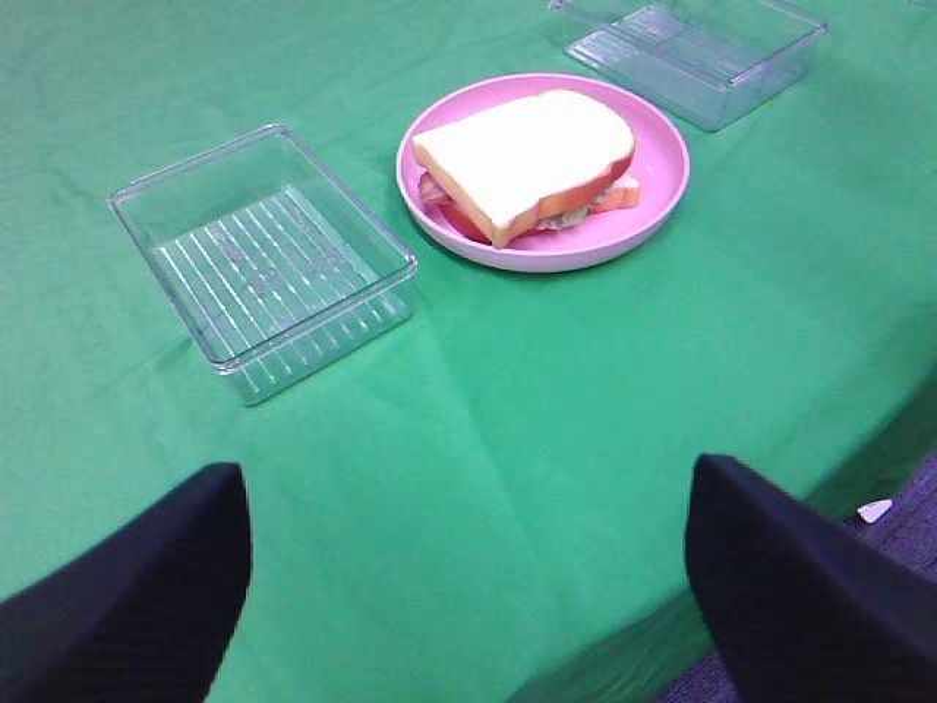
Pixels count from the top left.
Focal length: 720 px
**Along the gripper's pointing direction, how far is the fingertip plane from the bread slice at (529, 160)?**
40.1 centimetres

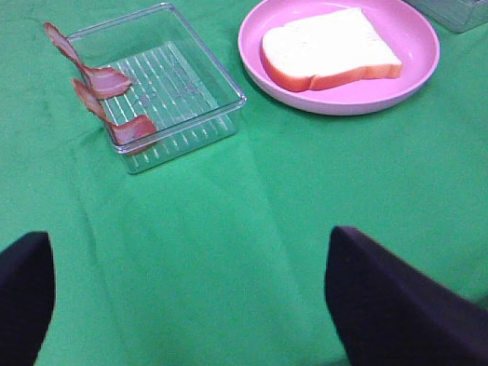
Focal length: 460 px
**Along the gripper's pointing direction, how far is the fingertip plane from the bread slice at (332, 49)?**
39.7 centimetres

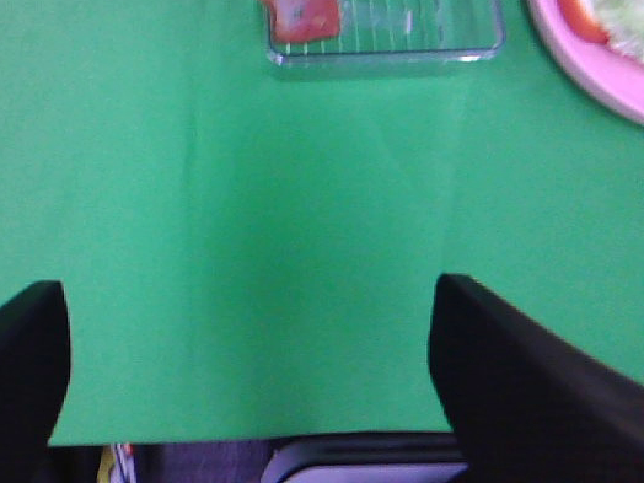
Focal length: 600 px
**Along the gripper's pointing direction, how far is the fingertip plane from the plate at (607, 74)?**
27.0 centimetres

